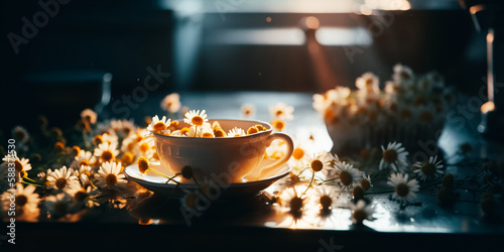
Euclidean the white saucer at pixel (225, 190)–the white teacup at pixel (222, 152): 3.3 cm
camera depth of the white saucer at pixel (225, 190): 59.5 cm
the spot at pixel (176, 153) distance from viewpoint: 60.9 cm
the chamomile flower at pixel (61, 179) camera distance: 64.2 cm
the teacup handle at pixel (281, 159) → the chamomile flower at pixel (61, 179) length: 20.5 cm
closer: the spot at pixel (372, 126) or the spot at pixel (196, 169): the spot at pixel (196, 169)
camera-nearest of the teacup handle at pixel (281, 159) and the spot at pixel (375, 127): the teacup handle at pixel (281, 159)
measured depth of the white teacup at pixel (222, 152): 60.2 cm
